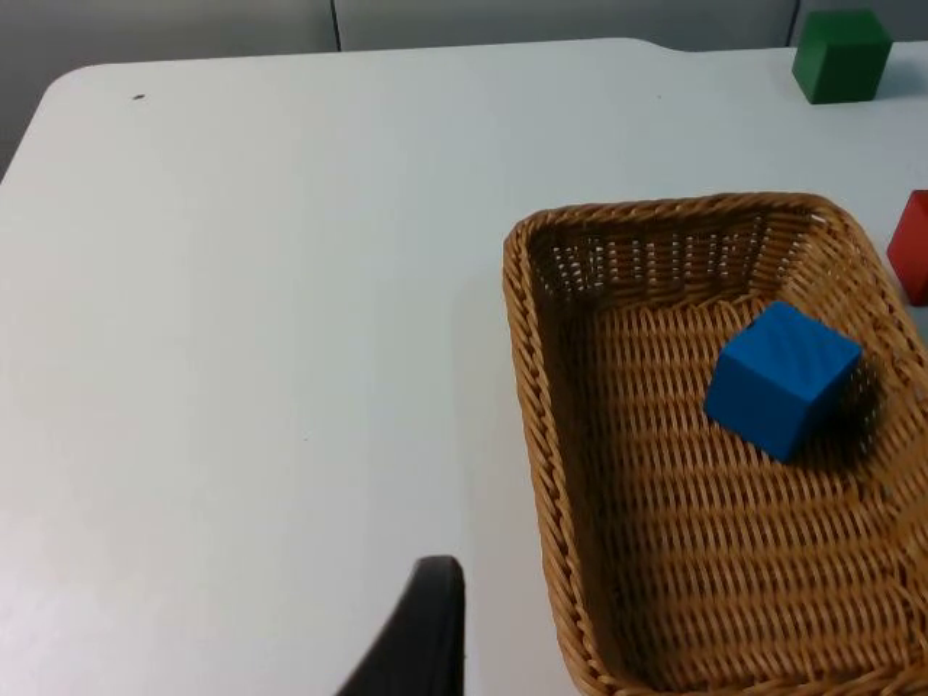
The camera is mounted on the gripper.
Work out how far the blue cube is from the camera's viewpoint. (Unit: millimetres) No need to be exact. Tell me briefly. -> 427 mm from the camera.
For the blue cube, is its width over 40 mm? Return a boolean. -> true
